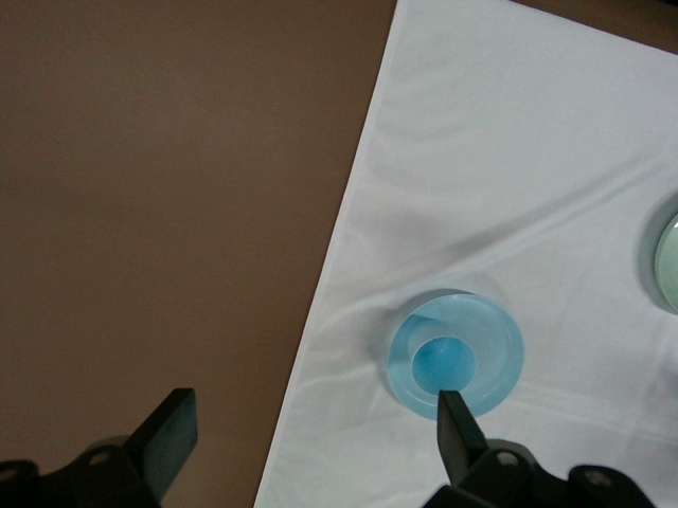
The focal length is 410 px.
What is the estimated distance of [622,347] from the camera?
0.567 meters

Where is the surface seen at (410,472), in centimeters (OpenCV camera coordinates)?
(10.0, 31.3, 59.6)

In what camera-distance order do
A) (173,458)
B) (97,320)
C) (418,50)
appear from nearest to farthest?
1. (173,458)
2. (418,50)
3. (97,320)

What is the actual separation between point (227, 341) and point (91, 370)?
0.186 meters

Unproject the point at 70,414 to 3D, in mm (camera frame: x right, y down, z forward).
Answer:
(-371, 213, 554)

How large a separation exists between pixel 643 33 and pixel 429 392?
1.667 ft

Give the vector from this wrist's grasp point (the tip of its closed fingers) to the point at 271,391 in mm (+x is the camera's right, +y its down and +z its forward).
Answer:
(-86, 119, 395)

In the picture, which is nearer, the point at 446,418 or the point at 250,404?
the point at 446,418

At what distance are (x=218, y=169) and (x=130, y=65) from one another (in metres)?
0.151

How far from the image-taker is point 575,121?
49.9 centimetres

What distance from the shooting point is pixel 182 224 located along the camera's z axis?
507 millimetres

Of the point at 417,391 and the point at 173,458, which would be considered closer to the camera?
the point at 173,458

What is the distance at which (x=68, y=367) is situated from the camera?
540mm

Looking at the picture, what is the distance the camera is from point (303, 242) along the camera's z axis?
51.9 cm

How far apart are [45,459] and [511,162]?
74.3 centimetres

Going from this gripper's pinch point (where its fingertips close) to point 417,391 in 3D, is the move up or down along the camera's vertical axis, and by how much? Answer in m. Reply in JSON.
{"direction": "down", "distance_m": 0.119}

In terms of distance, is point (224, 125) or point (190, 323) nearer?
point (224, 125)

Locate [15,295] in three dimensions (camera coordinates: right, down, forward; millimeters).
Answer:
(-415, 47, 516)

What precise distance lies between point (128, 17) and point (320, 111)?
0.236 metres

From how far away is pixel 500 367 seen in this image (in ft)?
1.825

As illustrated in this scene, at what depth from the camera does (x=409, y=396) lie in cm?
56.2

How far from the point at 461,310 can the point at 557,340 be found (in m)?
0.148

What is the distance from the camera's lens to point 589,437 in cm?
59.5

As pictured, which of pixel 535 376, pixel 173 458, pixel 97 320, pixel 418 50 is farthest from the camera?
pixel 535 376

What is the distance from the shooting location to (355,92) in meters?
0.483

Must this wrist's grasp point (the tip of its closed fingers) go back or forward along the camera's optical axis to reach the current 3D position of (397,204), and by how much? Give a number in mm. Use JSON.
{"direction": "forward", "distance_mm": 349}

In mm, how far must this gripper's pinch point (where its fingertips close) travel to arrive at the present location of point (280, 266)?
370
